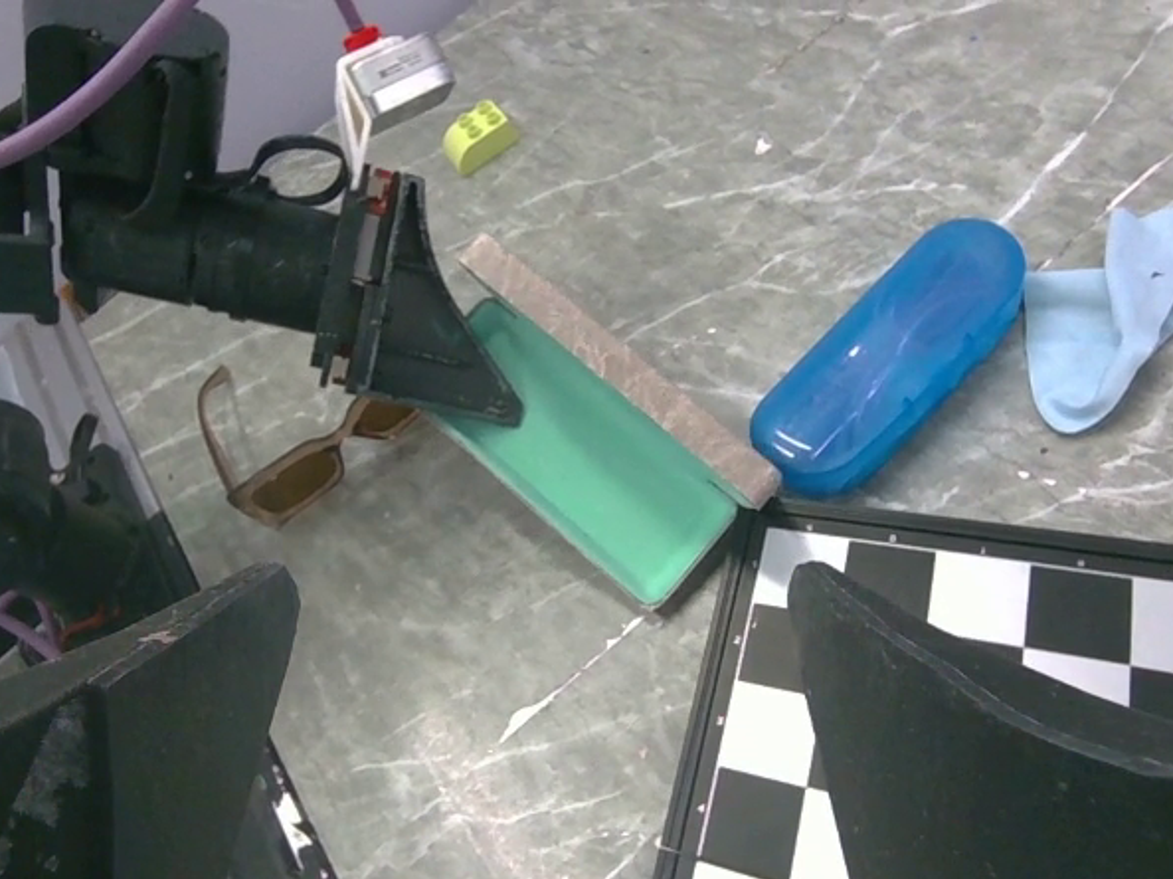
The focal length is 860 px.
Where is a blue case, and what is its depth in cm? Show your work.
Pixel: (920, 327)
Edge pixels: (849, 312), (941, 402)
Span in the image = sqrt((941 - 849)^2 + (402 - 312)^2) = 129 px
True span ≈ 5.9 cm
Depth = focal length * true span / span in the image = 860 * 5.9 / 129 = 39.3 cm
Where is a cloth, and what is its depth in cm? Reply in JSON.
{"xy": [1108, 311], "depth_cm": 39.3}
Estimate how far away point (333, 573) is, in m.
0.486
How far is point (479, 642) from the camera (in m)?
0.435
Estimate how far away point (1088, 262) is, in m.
0.419
